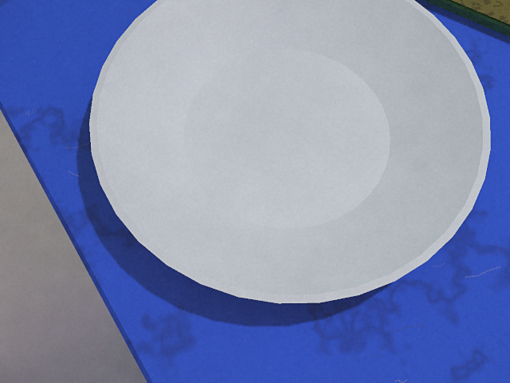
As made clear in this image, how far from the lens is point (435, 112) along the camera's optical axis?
0.763ft

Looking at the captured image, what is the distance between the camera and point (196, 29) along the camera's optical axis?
0.251 meters

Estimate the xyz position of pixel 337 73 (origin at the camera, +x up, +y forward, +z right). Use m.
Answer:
(0.055, 0.254, 0.039)

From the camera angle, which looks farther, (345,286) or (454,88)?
(454,88)

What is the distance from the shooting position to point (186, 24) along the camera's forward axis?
0.249 meters

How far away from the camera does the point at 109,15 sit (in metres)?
0.273

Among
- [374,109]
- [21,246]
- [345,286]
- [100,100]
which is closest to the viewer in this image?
[345,286]

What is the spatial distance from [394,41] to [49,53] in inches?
6.46

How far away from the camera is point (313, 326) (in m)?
0.209

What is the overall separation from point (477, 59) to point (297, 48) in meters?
0.087

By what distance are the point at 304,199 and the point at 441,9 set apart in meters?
0.130

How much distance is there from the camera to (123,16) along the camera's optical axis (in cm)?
27.3

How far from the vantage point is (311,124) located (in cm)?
24.2

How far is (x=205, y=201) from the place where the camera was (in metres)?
0.225

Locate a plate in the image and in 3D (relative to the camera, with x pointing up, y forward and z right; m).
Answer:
(290,142), at (0.022, 0.238, 0.016)

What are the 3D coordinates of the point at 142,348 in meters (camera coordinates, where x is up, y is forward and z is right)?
(-0.059, 0.206, -0.043)

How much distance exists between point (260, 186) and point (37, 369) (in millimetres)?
857

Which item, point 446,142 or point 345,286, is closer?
point 345,286
